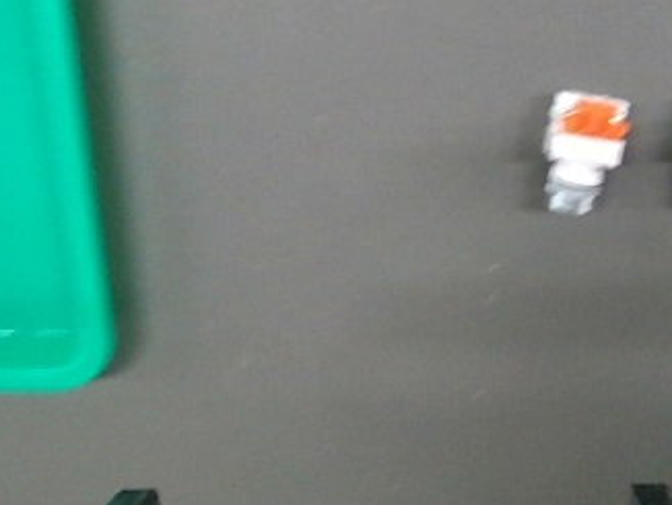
**Estimate depth: the point at (431, 411). Measure in centimetres. Answer in JSON.**
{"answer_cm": 51.0}

**What distance is the point at (590, 225) from the camera at (centimetres)? Answer in JSON.**
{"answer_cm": 45.6}

**Is the point at (42, 394) more distant from the camera than 20 cm? Answer in JSON.**
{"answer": true}

